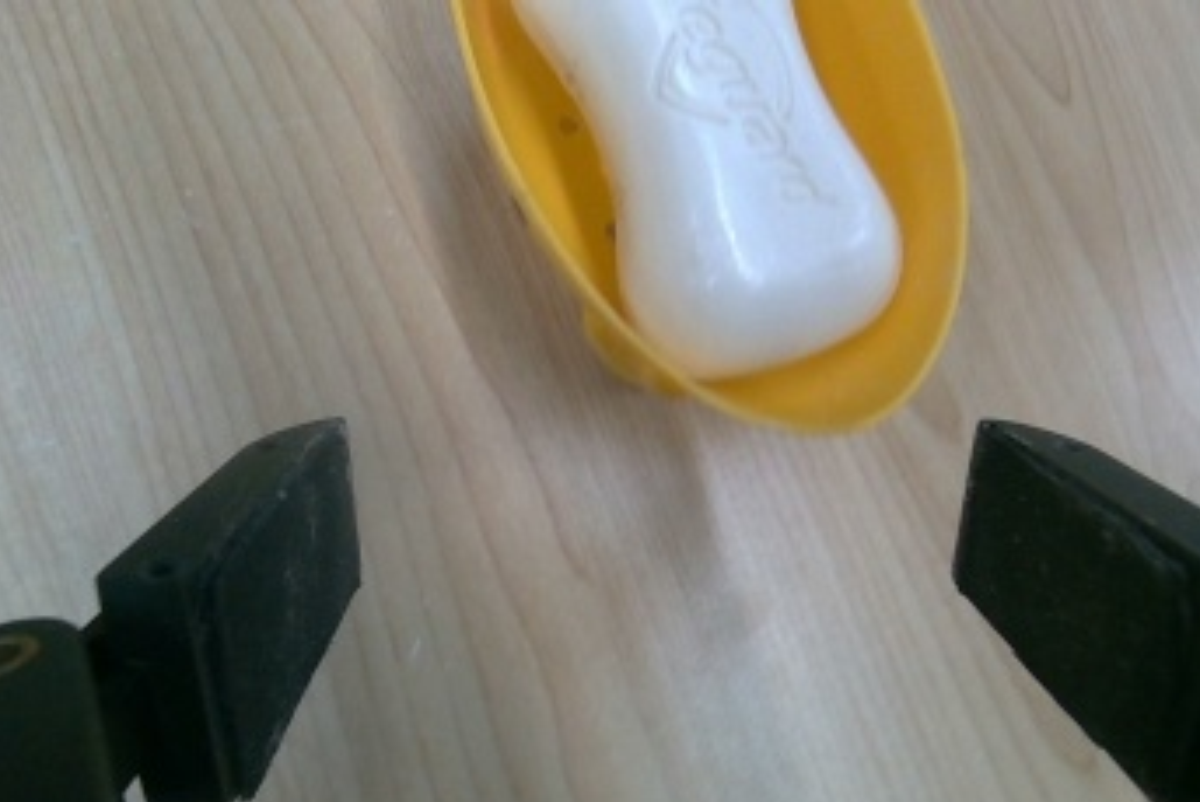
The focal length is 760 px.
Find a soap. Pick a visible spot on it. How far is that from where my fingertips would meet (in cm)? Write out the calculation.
Where the fingertips would meet: at (657, 464), depth ≈ 11.2 cm
Soap: at (753, 225), depth ≈ 12.0 cm
Ahead = object depth − fingertip depth = 12.0 − 11.2 = 0.8 cm
Right of the fingertips ≈ 1.6 cm
Down from the fingertips ≈ -3.7 cm
Distance = √(ahead² + right² + down²) = √(0.8² + 1.6² + (-3.7)²) = 4.1 cm
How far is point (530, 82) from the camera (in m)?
0.13
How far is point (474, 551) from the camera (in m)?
0.17
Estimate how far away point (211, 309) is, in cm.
16.6
